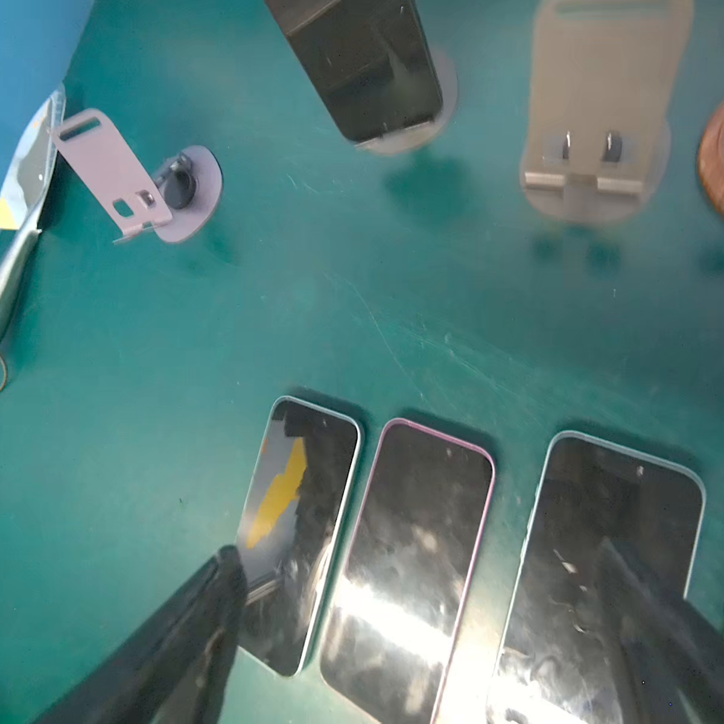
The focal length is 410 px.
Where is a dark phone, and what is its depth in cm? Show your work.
Pixel: (358, 41)
Edge pixels: (307, 73), (424, 36)
Size in pixels = sqrt((424 - 307)**2 + (73 - 36)**2) = 123 px
Real size ~ 7.0 cm
Depth = focal length * real size / size in pixels = 410 * 7.0 / 123 = 23.3 cm
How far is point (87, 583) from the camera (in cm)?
31.6
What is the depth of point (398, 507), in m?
0.24
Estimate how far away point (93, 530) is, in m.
0.32
